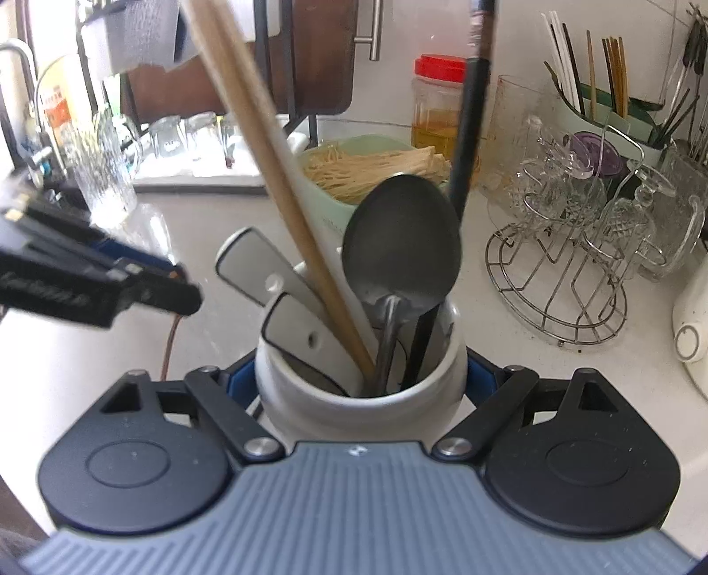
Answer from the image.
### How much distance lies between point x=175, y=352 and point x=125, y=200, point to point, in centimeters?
A straight line from point x=175, y=352 to point x=125, y=200 would be 28.2 cm long.

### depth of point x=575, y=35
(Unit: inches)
In camera coordinates, point x=575, y=35 has a depth of 11.3 in.

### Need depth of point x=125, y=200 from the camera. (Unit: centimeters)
Along the camera's viewing axis, point x=125, y=200 is 37.4 cm out.

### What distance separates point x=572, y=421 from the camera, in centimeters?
From the lens, point x=572, y=421 is about 5.7 cm away.

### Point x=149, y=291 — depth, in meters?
The camera sees point x=149, y=291 at a depth of 0.134 m.

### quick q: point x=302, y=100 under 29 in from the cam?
Yep

